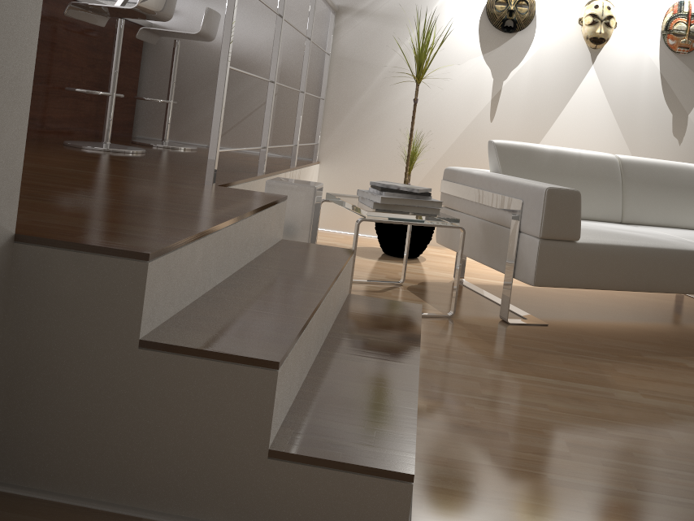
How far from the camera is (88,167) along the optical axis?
254cm

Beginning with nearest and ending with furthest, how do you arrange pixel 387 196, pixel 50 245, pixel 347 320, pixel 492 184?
1. pixel 50 245
2. pixel 347 320
3. pixel 387 196
4. pixel 492 184

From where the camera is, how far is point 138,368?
1295 millimetres

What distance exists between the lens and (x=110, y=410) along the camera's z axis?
4.31ft

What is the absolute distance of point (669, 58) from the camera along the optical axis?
171 inches

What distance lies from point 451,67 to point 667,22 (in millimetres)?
1375

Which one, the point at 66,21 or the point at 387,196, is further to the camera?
the point at 66,21

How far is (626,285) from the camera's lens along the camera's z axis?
2.92 m

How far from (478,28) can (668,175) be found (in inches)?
60.2

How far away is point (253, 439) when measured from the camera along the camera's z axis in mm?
1291

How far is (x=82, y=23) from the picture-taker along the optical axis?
3804mm

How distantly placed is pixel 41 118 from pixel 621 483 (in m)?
3.15

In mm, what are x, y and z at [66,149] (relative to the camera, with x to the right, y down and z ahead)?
(-1244, -487, 3131)

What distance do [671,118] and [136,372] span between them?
4079 mm

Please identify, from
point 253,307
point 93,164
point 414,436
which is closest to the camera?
point 414,436

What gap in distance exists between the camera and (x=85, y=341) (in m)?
1.30

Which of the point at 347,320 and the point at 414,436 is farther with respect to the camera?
the point at 347,320

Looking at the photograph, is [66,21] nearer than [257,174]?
No

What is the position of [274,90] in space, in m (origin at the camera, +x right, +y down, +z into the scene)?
(-0.33, -0.76, 3.13)

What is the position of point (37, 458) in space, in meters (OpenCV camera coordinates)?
(-0.55, 0.34, 1.34)

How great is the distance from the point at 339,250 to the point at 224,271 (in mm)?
665

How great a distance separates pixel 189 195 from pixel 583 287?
161 cm

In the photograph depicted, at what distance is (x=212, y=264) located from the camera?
1.66 metres
